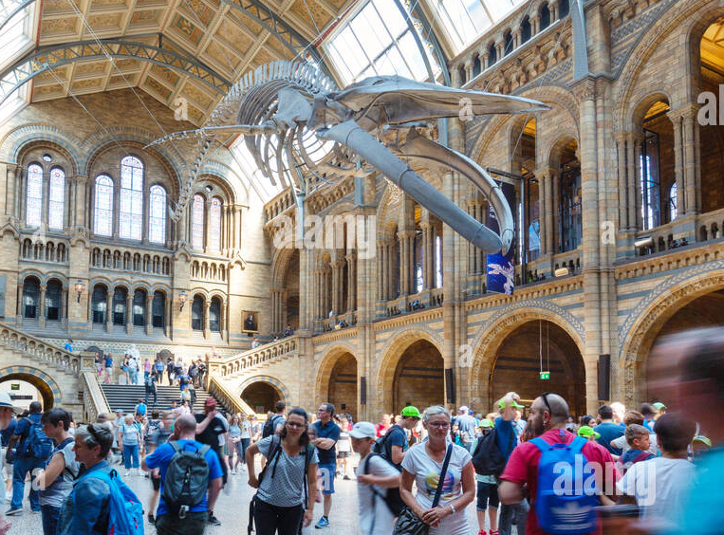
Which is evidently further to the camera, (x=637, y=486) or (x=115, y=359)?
(x=115, y=359)

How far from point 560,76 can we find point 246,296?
2211cm

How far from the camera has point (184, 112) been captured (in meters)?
35.2

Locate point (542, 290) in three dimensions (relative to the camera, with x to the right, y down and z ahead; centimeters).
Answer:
(462, 60, 1958)

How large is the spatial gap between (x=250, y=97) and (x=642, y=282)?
9.79 meters

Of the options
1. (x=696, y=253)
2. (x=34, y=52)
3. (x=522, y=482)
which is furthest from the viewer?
(x=34, y=52)

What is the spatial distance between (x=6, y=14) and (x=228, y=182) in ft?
50.2

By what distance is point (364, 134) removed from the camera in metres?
10.2

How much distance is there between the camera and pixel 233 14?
2923cm

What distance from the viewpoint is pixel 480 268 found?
22568mm

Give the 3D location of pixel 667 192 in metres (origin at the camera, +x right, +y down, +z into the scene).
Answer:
(9.54, -2.36, 24.06)

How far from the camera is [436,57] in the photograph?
2367 centimetres

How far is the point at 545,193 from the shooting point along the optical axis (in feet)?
67.7

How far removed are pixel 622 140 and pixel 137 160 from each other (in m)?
24.9

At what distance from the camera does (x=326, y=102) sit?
35.4ft

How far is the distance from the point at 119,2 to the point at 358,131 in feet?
73.7

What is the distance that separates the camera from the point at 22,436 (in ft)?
31.1

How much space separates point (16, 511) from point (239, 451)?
6867 mm

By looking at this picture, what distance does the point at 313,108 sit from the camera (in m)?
10.9

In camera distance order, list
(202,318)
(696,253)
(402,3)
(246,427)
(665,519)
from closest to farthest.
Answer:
(665,519) < (696,253) < (246,427) < (402,3) < (202,318)

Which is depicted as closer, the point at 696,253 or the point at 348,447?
the point at 696,253

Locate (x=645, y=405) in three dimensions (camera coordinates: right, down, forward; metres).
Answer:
(3.13, 1.53, 8.45)

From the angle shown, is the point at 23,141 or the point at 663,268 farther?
the point at 23,141
